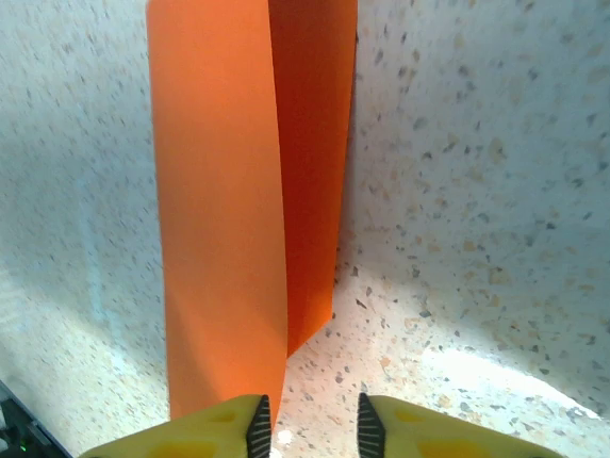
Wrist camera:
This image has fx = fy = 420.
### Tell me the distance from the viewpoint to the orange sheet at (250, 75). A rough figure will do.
About 5 inches

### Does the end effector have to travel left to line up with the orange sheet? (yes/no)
Yes

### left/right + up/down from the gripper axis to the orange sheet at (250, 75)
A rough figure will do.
Left 1 inch, up 3 inches

